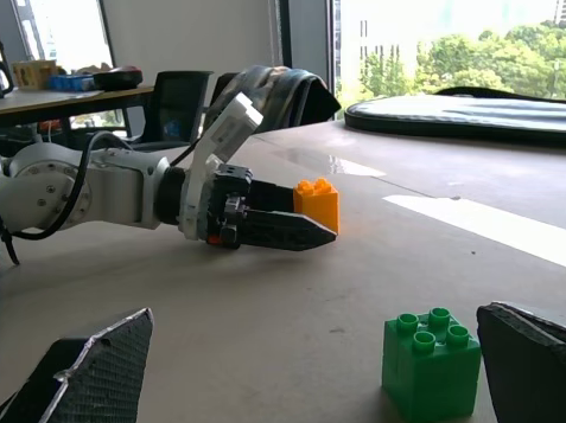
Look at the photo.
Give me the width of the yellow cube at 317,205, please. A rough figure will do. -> 4 cm
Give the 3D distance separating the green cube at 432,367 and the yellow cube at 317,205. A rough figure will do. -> 21 cm
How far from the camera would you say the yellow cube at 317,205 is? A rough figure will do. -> 37 cm
